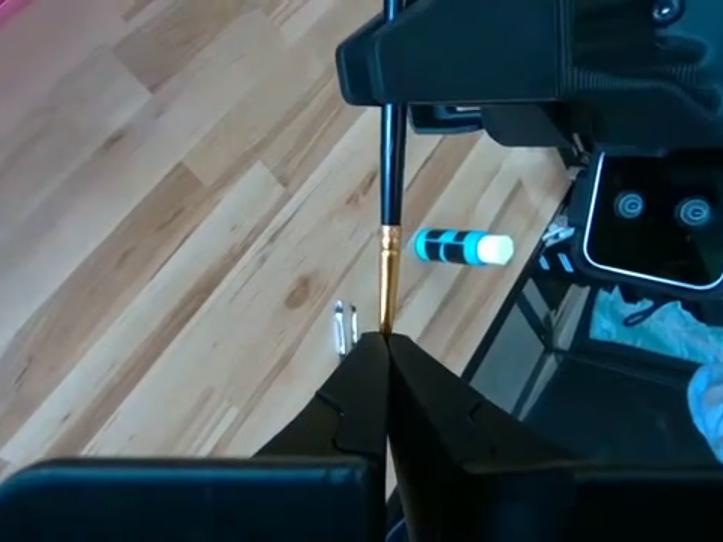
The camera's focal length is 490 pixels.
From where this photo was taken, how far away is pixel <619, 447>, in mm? 2023 millimetres
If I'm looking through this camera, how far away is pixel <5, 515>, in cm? 3.4 centimetres
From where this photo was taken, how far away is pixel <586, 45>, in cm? 9.6 centimetres
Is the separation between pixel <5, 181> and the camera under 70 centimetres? yes
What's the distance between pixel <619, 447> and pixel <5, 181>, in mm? 2286 millimetres
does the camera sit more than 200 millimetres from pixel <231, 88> yes
